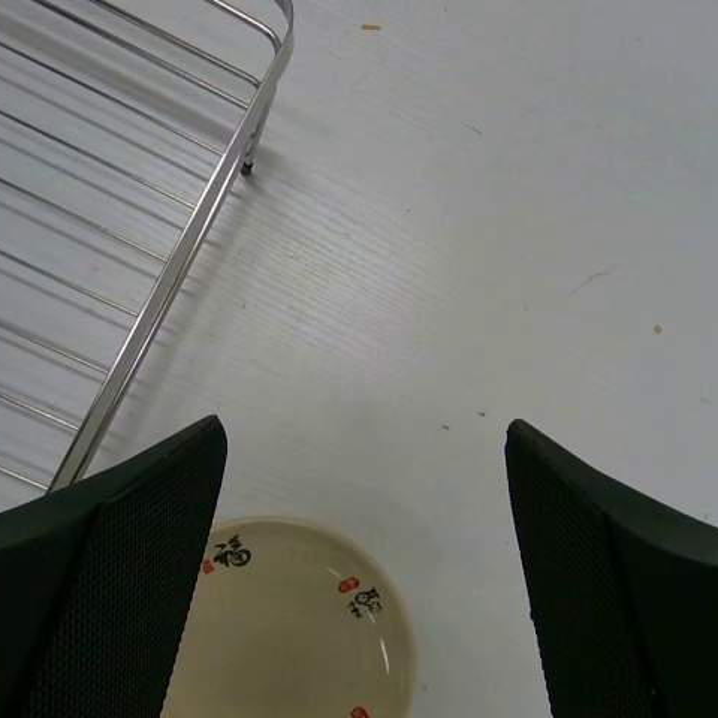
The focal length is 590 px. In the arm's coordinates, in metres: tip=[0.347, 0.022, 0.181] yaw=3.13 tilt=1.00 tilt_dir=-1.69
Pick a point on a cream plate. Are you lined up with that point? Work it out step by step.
Cream plate: at (296, 624)
Going straight down, the gripper lands at: (326, 431)
Gap right in the image ≈ -0.014 m
Gap up in the image ≈ -0.100 m
Image right, in the arm's axes = (cos(yaw), sin(yaw)) = (cos(3.13), sin(3.13)) = (-1.000, 0.012)
Image up, in the arm's axes = (-sin(yaw), cos(yaw)) = (-0.012, -1.000)
Move = gap right × image right + gap up × image up = -0.014 × (-1.000, 0.012) + (-0.100) × (-0.012, -1.000) = (0.015, 0.100) m
Target = tip + move = (0.347, 0.022) + (0.015, 0.100) = (0.362, 0.122) m
Distance to move = √(0.015² + 0.100²) = 0.101 m
Lined up (within 0.02 m)? 0.101 ≥ 0.02, so no
